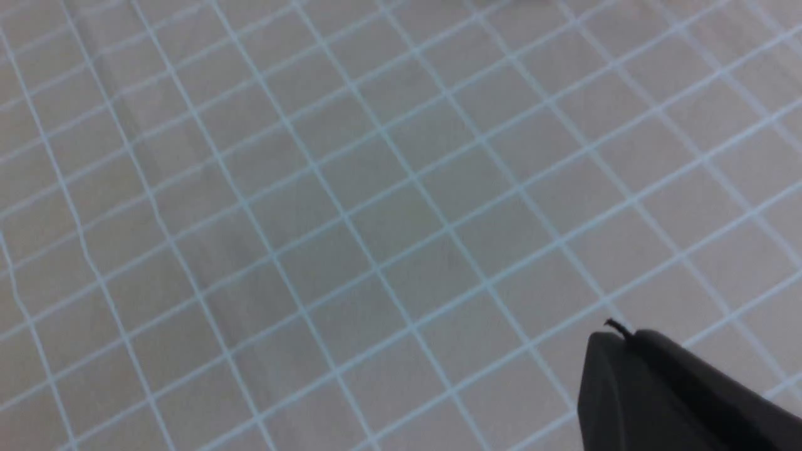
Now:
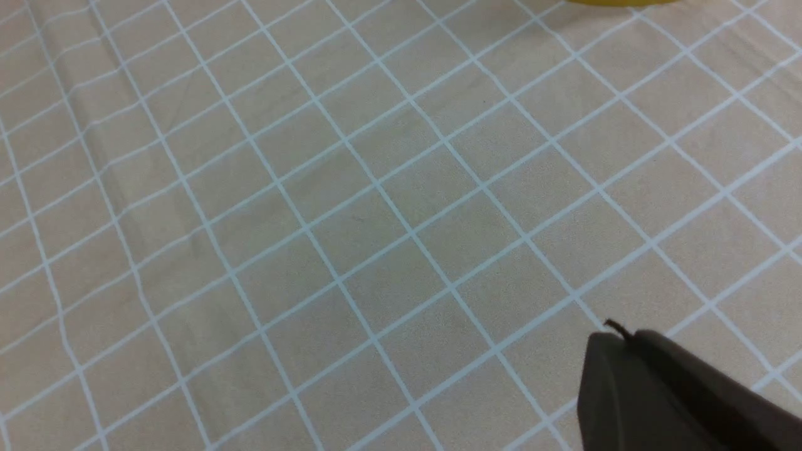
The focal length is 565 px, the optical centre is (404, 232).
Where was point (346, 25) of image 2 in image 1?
out of view
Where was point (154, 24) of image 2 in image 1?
out of view
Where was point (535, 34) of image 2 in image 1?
out of view
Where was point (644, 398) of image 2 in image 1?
on the gripper
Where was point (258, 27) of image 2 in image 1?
out of view
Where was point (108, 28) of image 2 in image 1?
out of view
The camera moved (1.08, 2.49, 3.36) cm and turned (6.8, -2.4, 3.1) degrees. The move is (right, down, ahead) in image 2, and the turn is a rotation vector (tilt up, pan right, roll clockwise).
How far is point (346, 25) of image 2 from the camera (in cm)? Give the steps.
Match in image 1: out of view, so can't triangulate
Depth ≈ 38.4 cm
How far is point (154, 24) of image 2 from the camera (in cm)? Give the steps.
Match in image 1: out of view, so can't triangulate
Depth ≈ 41.6 cm
